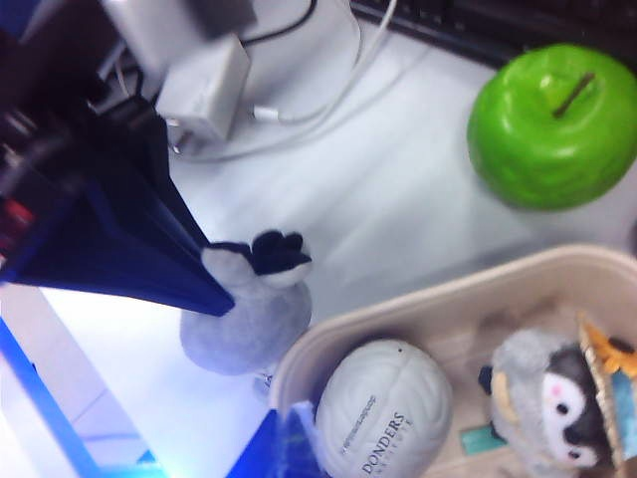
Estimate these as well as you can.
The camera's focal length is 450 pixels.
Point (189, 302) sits 18 cm from the camera.
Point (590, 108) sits 20 cm from the camera.
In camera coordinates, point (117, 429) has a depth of 28 cm.
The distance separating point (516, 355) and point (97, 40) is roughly 19 cm.
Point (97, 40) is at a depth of 13 cm.
